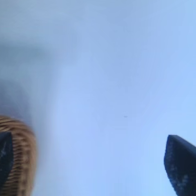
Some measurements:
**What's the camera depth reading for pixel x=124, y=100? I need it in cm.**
31.2

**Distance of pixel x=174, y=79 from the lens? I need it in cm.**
31.0

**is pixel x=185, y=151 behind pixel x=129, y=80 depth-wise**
no

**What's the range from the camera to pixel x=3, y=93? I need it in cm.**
30.2

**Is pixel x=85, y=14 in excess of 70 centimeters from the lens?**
no

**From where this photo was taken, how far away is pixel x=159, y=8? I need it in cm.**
30.5

